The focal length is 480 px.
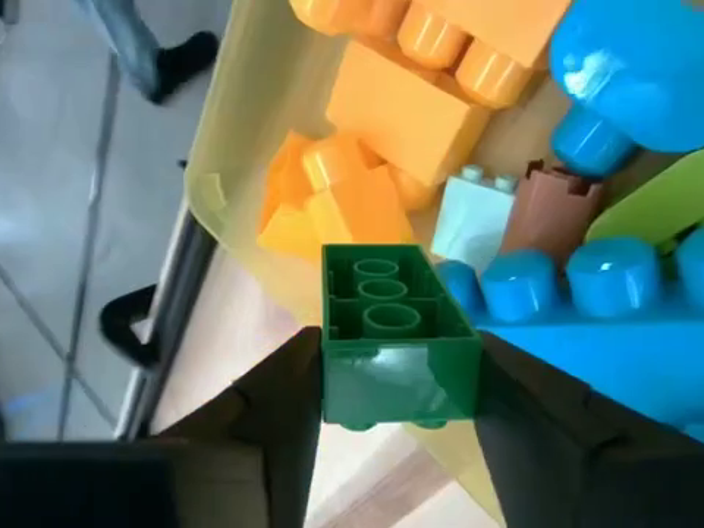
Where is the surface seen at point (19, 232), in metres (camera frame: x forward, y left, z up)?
(2.829, 1.986, 0.188)

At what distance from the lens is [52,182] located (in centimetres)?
240.1

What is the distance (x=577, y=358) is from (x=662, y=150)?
2.91 inches

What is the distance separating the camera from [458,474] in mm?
203

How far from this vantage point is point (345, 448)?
0.34 meters

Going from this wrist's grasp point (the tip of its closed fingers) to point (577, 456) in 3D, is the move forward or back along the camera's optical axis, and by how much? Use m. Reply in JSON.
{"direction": "back", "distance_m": 0.047}

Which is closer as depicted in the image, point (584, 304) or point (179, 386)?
point (584, 304)

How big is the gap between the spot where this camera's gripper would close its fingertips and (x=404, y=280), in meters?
0.02

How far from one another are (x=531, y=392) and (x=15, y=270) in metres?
3.70

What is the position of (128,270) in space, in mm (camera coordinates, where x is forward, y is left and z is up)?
(2229, 1049, -31)

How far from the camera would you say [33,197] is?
101.57 inches

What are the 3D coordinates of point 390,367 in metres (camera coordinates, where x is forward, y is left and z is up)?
(0.094, -0.008, -0.020)

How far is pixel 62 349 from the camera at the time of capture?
3016mm

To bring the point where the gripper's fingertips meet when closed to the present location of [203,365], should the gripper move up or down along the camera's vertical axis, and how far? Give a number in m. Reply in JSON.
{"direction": "down", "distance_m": 0.071}

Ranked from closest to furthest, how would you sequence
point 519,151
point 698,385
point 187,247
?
1. point 698,385
2. point 519,151
3. point 187,247

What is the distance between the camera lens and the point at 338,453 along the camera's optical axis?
0.35m

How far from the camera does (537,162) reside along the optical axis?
18.9cm

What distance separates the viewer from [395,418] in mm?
97

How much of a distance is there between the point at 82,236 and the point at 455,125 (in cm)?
261.4

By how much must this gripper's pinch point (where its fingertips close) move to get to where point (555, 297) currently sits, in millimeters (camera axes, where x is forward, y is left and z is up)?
(57, -60, 8)

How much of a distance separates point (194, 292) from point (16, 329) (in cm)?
377.8

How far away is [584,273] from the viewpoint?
0.15 meters

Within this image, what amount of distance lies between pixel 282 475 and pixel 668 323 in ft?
0.42

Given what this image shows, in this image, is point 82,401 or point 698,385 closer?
point 698,385

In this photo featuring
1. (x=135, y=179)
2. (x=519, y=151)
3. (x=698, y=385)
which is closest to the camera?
(x=698, y=385)

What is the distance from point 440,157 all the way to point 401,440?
7.54 inches
